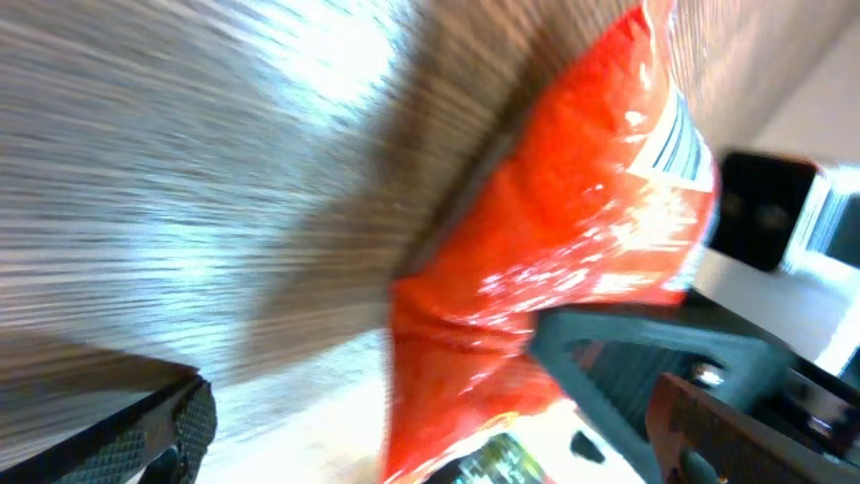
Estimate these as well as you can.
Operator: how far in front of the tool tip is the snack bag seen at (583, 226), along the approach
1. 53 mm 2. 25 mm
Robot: 2
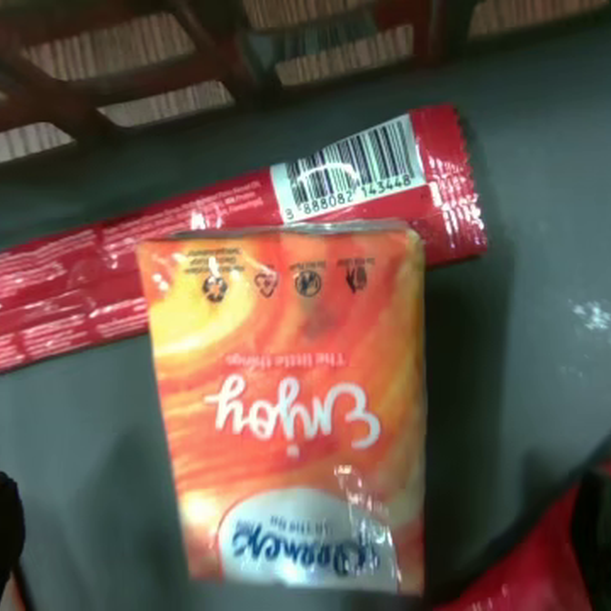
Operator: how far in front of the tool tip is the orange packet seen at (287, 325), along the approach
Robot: 16 mm.
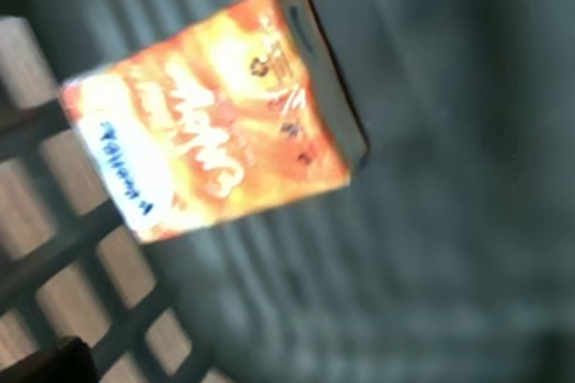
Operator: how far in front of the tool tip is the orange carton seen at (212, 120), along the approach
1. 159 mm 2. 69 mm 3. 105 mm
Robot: 2
